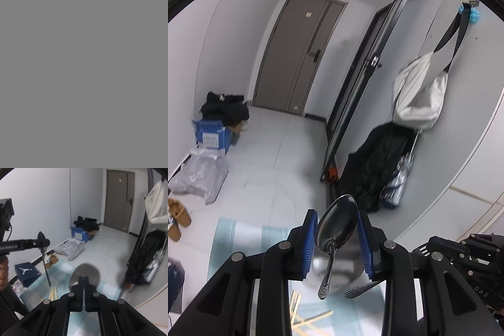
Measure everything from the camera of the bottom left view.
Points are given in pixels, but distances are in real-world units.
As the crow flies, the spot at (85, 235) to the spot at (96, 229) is 339 mm.
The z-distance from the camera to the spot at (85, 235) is 1438 mm.
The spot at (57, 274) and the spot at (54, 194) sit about 1090 mm from each other.
